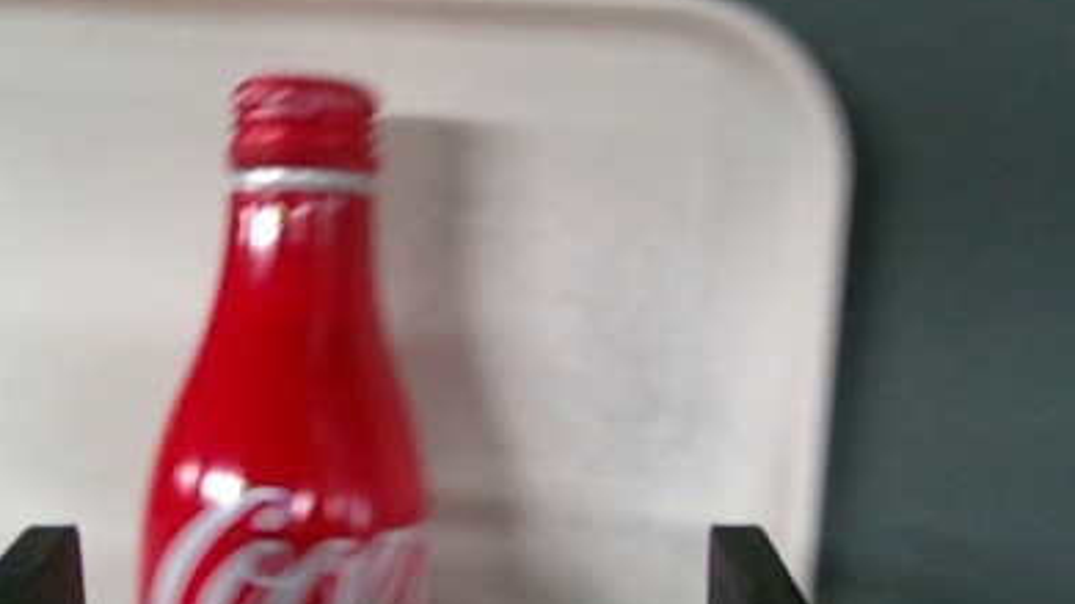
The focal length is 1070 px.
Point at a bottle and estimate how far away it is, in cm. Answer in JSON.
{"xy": [288, 428], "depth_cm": 18.6}
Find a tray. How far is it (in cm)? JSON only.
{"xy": [660, 235], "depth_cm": 22.3}
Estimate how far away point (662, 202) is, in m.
0.22
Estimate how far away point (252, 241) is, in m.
0.20
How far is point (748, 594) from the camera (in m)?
0.12
